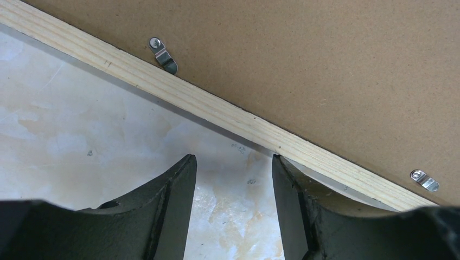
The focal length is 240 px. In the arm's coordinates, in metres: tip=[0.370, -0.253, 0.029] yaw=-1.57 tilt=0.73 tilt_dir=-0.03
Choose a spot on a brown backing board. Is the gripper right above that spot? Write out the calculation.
Brown backing board: at (340, 69)
Spot straight below the gripper: (233, 156)
Error right in the image ~ 0.065 m
Error up in the image ~ 0.057 m
Image right, in the arm's axes = (cos(yaw), sin(yaw)) = (cos(-1.57), sin(-1.57)) = (0.001, -1.000)
Image up, in the arm's axes = (-sin(yaw), cos(yaw)) = (1.000, 0.001)
Move = error right * image right + error up * image up = 0.065 * (0.001, -1.000) + 0.057 * (1.000, 0.001) = (0.057, -0.065) m
Goal = tip + move = (0.370, -0.253) + (0.057, -0.065) = (0.427, -0.318) m
Distance to move = sqrt(0.057**2 + (-0.065)**2) = 0.086 m
Lined up (within 0.02 m)? 0.086 >= 0.02, so no
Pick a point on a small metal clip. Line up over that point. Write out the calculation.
Small metal clip: at (165, 59)
Spot straight below the gripper: (233, 156)
Error right in the image ~ -0.041 m
Error up in the image ~ 0.061 m
Image right, in the arm's axes = (cos(yaw), sin(yaw)) = (cos(-1.57), sin(-1.57)) = (0.001, -1.000)
Image up, in the arm's axes = (-sin(yaw), cos(yaw)) = (1.000, 0.001)
Move = error right * image right + error up * image up = -0.041 * (0.001, -1.000) + 0.061 * (1.000, 0.001) = (0.061, 0.041) m
Goal = tip + move = (0.370, -0.253) + (0.061, 0.041) = (0.431, -0.212) m
Distance to move = sqrt(0.061**2 + 0.041**2) = 0.073 m
Lined up already (within 0.02 m)? 0.073 >= 0.02, so no
